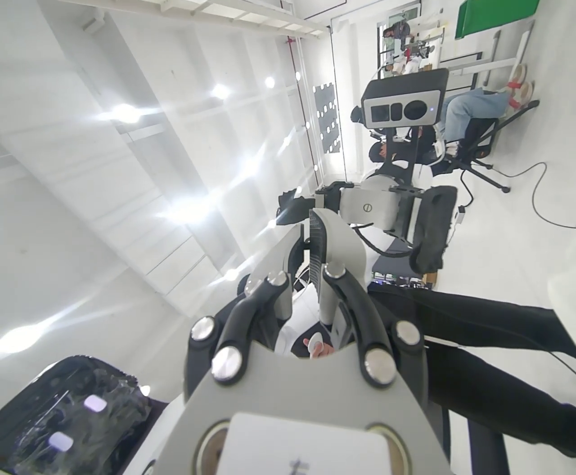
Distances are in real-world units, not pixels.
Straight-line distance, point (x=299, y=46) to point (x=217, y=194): seventeen feet.
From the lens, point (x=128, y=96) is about twelve feet away.
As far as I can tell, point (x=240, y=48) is fifteen feet from the camera.
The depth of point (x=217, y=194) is fifteen feet.
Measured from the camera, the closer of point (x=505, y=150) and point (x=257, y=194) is point (x=505, y=150).
